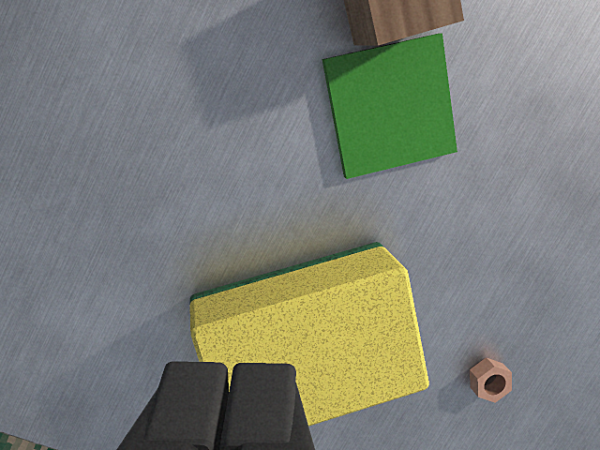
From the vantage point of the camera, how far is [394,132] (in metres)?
0.289

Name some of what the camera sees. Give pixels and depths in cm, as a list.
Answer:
- sponge (321,329): 27.1 cm
- tile (391,105): 28.6 cm
- nut (496,385): 34.0 cm

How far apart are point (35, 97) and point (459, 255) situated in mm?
213

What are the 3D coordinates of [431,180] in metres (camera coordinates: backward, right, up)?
(-0.305, 0.065, 0.022)

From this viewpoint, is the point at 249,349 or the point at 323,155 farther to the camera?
the point at 323,155

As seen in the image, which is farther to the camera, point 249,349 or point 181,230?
point 181,230

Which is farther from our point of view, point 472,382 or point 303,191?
point 472,382

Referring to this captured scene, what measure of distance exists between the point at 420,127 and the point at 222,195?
9.7cm

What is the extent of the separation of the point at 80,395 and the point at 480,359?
20.8 centimetres

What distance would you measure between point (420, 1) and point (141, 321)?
19.0 cm

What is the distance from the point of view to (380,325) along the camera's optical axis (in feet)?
0.906

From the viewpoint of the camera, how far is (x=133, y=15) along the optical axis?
261 millimetres

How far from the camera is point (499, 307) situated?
0.332m

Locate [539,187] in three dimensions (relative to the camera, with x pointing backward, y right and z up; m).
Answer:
(-0.317, 0.122, 0.019)

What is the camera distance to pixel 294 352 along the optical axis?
0.272 m

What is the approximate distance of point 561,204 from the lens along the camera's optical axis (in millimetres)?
322

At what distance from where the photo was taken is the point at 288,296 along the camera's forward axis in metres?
0.270

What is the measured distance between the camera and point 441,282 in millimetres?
321
